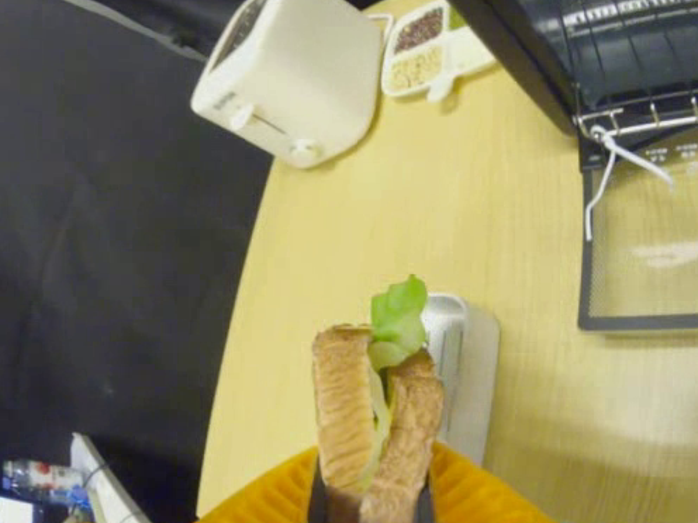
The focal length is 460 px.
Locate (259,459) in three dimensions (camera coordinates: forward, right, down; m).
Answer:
(0.412, -0.091, 0.223)

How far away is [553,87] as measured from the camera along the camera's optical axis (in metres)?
0.215

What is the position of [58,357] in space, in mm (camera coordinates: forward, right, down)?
(767, -580, 211)

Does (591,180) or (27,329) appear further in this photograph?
(27,329)

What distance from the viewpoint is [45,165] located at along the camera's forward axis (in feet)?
2.273

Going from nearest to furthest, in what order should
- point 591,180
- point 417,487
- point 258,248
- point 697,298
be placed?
point 417,487, point 697,298, point 591,180, point 258,248

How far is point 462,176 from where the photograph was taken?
35.0 cm

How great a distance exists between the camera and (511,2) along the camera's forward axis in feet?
0.535

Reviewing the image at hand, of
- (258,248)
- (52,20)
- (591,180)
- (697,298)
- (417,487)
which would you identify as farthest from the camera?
(52,20)

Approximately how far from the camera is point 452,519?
8.9 cm

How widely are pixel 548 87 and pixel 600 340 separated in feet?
0.543

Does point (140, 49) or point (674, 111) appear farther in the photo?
point (140, 49)

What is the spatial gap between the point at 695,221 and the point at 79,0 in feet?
3.243

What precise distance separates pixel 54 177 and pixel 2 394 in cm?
50.3

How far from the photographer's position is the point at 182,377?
93.6 centimetres

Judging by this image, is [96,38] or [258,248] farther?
[96,38]

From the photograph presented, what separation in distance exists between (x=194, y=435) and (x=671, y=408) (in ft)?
3.373

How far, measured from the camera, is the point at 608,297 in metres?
0.238

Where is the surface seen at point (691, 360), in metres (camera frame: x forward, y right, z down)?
(0.191, 0.182, 0.059)

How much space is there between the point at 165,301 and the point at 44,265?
267mm

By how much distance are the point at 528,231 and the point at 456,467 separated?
0.219 metres

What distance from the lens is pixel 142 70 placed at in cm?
75.2

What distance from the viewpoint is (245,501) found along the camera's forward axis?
0.330 feet
